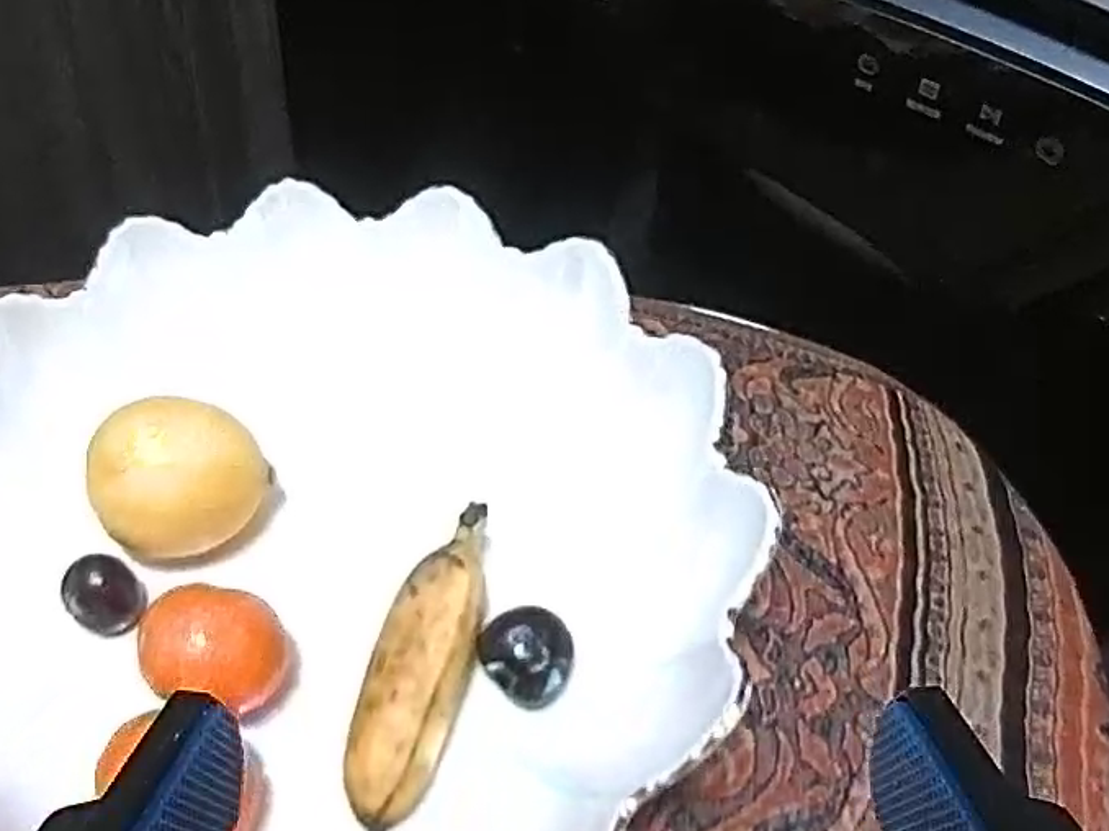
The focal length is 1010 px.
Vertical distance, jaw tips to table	168 mm
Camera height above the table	289 mm
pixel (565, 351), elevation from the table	44 mm
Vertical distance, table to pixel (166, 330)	39 mm
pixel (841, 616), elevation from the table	0 mm
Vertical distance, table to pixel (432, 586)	30 mm
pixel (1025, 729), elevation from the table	0 mm
